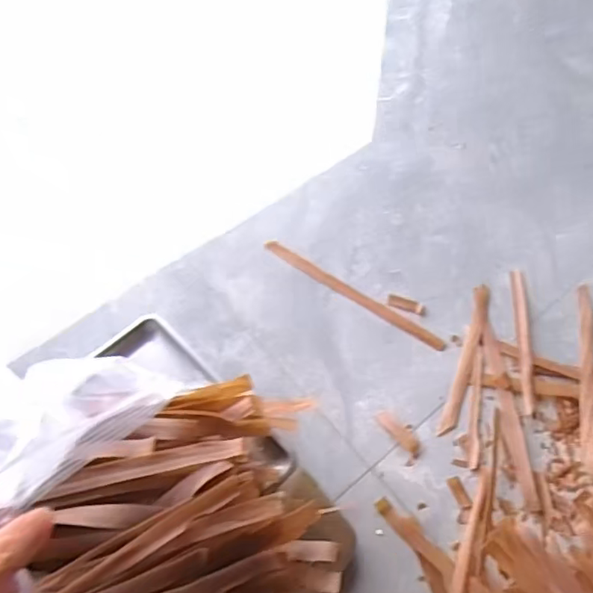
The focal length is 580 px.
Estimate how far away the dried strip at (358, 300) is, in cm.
79.8
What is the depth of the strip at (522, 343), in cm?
77.4
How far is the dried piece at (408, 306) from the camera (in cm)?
80.1
